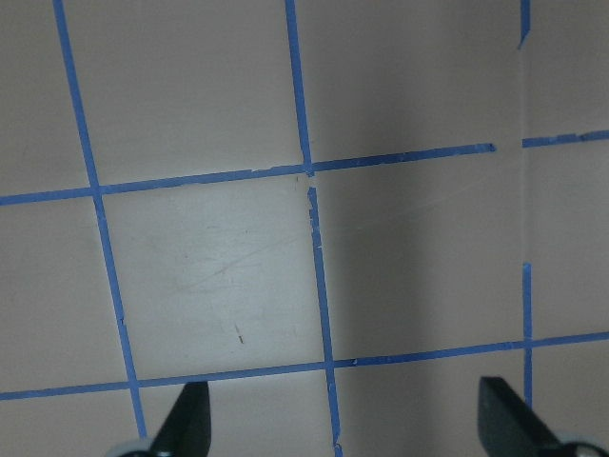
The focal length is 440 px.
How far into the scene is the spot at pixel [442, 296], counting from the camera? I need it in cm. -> 51.9 centimetres.
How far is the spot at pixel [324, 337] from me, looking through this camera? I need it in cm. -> 52.8 centimetres.
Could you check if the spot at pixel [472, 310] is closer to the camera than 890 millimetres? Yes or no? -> Yes.
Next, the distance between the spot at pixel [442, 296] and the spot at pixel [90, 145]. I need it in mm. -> 433 millimetres.
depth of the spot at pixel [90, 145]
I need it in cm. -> 48.1 centimetres.
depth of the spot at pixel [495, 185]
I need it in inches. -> 19.4 inches.
